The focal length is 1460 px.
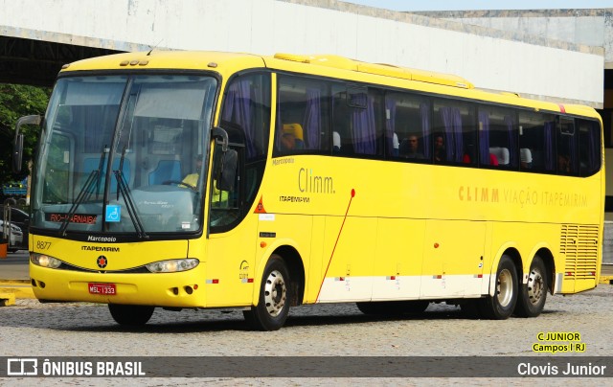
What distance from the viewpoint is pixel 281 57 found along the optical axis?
1834 centimetres

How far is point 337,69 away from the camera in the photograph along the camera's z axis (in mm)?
19031

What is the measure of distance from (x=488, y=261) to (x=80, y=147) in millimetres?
7802

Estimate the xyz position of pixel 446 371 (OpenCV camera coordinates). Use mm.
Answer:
(1254, 1588, 13039)

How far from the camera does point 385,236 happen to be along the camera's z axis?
19844 millimetres

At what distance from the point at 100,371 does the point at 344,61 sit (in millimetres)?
8258

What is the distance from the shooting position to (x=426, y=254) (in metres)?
20.7

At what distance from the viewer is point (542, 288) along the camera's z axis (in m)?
23.5

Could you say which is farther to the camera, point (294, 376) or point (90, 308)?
point (90, 308)

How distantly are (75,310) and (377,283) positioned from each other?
4.75 meters

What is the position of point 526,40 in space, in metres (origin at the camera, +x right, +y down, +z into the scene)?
(6.12, -4.25, 40.59)

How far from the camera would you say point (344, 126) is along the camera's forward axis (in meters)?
18.8

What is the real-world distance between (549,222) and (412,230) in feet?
13.7

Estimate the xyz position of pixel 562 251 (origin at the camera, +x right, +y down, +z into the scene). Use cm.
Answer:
(424, 96, 2412)

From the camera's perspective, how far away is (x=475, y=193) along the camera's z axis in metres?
21.8

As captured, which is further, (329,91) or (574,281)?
(574,281)

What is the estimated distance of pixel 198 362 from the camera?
1311 cm

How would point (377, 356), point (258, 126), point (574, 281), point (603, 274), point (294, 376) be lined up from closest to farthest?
point (294, 376)
point (377, 356)
point (258, 126)
point (574, 281)
point (603, 274)

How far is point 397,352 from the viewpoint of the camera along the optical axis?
15.0m

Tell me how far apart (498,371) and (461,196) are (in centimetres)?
857

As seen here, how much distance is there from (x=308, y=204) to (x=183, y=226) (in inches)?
97.3

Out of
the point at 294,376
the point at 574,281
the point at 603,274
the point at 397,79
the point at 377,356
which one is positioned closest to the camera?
the point at 294,376
